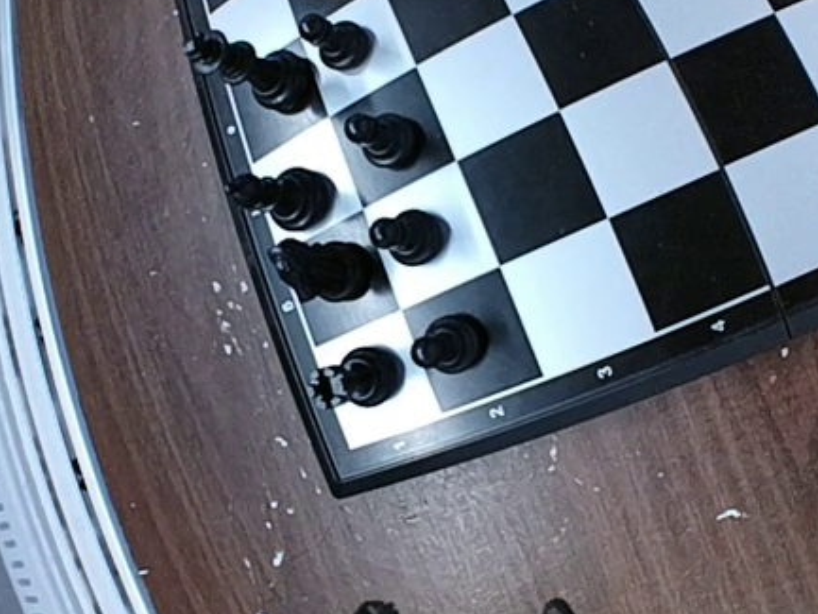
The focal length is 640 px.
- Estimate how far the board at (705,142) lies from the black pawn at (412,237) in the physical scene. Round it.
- 3 in.
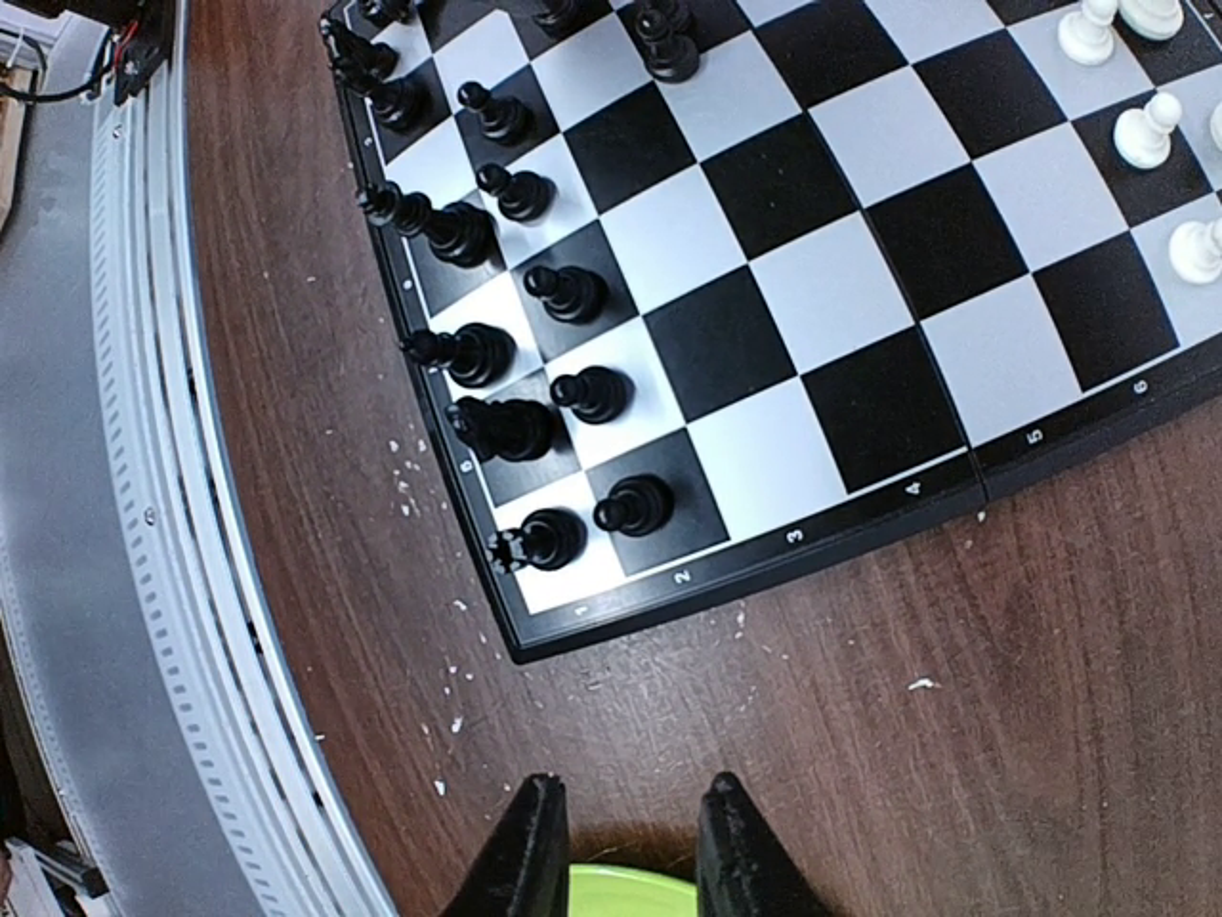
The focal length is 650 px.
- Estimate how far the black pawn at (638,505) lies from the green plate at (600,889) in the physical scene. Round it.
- 6 in.
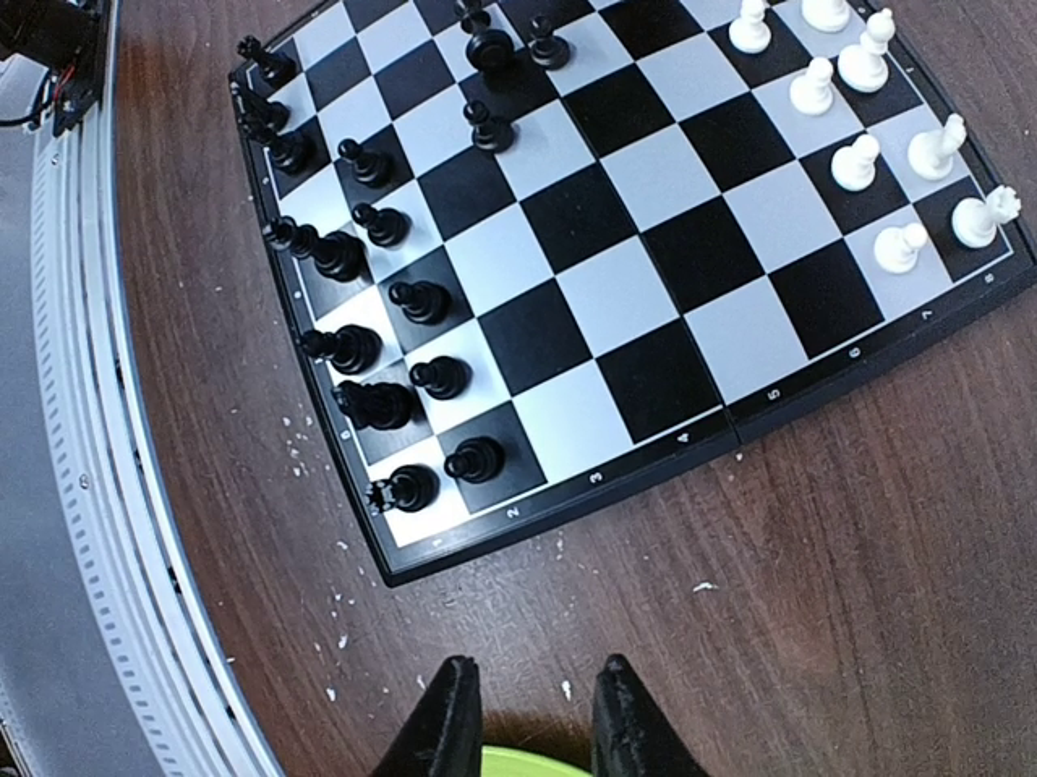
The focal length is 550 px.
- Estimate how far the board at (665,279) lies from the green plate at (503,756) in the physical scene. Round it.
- 8 in.
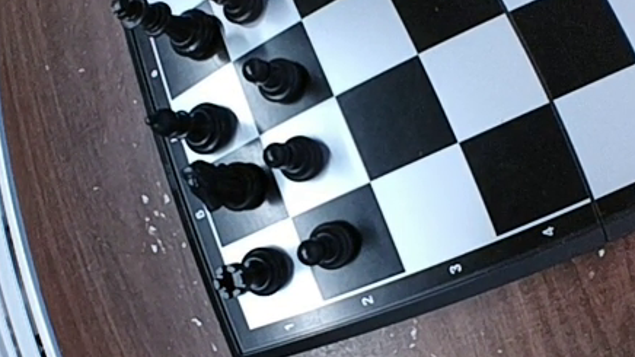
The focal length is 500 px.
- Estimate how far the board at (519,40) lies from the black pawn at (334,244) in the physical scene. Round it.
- 3 in.
